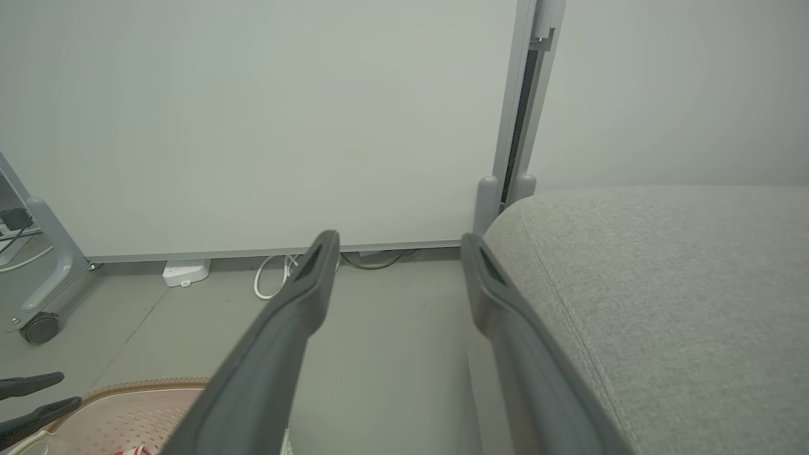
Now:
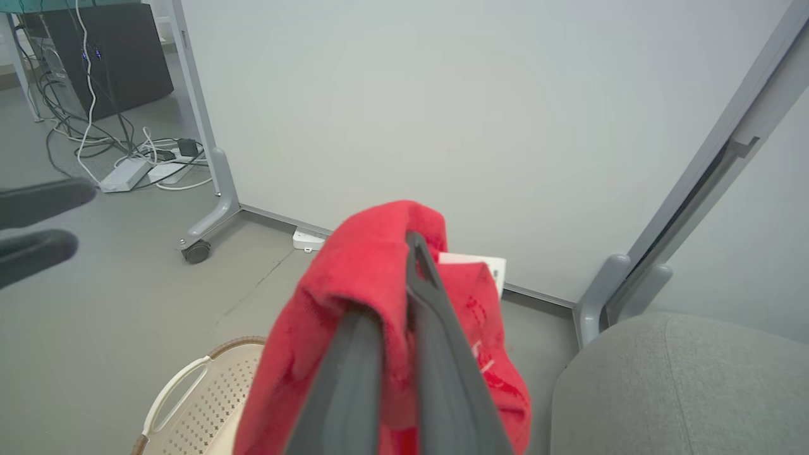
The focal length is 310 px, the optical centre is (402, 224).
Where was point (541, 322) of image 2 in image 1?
[448, 270]
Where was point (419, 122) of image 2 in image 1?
[246, 97]
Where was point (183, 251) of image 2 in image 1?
[21, 331]
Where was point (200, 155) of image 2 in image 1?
[32, 223]
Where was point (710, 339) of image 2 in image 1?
[558, 202]
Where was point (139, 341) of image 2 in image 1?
out of view
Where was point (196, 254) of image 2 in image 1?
[40, 331]
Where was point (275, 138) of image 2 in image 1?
[95, 164]
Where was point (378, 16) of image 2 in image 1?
out of view
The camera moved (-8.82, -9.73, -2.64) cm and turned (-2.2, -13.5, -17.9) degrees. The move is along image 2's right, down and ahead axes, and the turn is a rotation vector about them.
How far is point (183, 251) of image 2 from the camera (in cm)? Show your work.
In image 1: (21, 331)
Lens distortion: too large to triangulate
Depth by eye ~ 74.5 cm
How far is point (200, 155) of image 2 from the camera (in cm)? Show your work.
In image 1: (32, 223)
Lens distortion: too large to triangulate
Depth by eye ~ 115.7 cm
